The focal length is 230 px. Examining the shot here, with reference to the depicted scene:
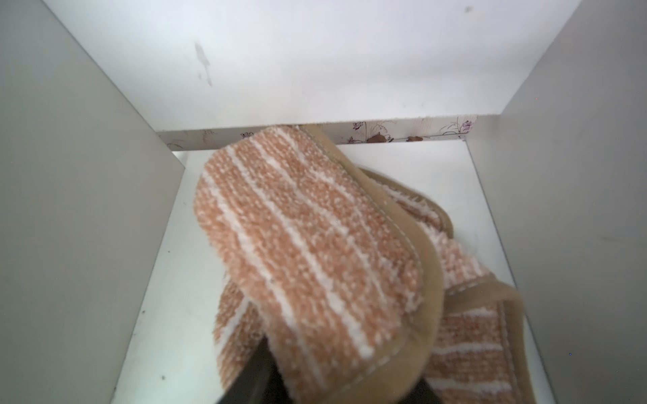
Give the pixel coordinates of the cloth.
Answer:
[305,244]

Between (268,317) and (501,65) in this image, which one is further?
(501,65)

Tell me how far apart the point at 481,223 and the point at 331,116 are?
93 mm

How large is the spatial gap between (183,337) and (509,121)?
177 millimetres

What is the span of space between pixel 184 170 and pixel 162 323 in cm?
8.2

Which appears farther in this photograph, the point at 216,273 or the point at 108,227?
the point at 216,273

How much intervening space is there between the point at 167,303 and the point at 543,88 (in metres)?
0.185

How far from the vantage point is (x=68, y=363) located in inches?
3.11

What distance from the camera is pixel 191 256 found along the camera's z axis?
4.71 inches

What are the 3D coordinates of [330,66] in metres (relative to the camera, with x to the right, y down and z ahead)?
(0.002, -0.051, 0.092)

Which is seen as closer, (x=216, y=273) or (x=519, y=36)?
(x=519, y=36)

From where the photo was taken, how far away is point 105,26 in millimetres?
80

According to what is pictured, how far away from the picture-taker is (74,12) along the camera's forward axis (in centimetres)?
7.7

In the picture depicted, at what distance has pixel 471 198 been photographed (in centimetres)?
12.4

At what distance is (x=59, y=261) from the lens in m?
0.077

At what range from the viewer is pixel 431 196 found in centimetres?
12.5

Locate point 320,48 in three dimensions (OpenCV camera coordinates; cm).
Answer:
(-0.2, -5.4, 8.6)

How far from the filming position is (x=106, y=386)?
0.299 ft
